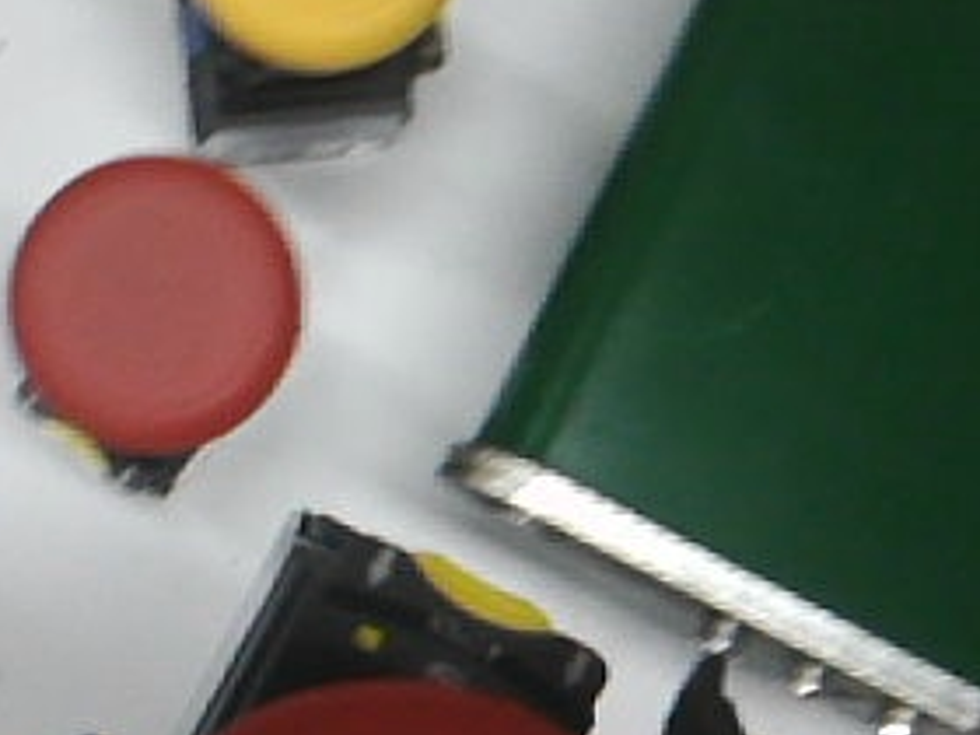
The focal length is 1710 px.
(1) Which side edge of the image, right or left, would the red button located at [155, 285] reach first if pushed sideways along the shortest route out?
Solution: Left.
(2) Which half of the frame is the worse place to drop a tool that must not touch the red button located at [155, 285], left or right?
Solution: Left.
